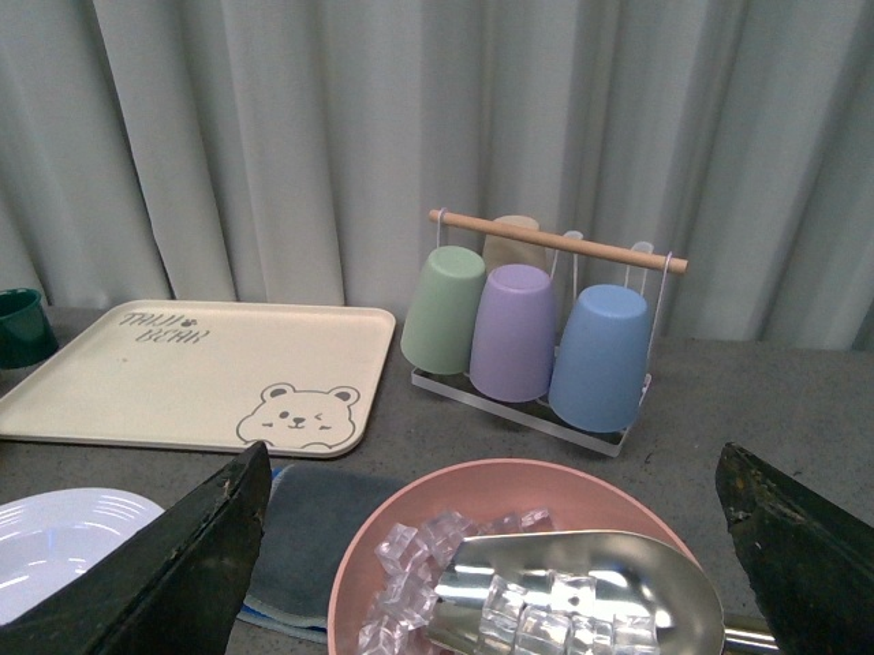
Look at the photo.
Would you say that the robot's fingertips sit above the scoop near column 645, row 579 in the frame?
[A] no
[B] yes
[B] yes
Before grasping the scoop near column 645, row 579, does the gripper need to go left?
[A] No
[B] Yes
[A] No
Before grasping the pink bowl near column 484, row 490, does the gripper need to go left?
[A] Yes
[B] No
[B] No
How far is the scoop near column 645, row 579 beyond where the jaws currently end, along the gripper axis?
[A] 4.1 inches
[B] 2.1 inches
[A] 4.1 inches
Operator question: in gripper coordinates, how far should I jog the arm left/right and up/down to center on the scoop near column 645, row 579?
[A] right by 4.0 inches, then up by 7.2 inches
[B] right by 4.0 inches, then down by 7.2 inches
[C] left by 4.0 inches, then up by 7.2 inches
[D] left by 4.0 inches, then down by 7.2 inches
[B] right by 4.0 inches, then down by 7.2 inches
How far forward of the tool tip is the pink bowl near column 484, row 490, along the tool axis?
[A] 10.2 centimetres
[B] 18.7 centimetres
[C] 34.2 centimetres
[B] 18.7 centimetres
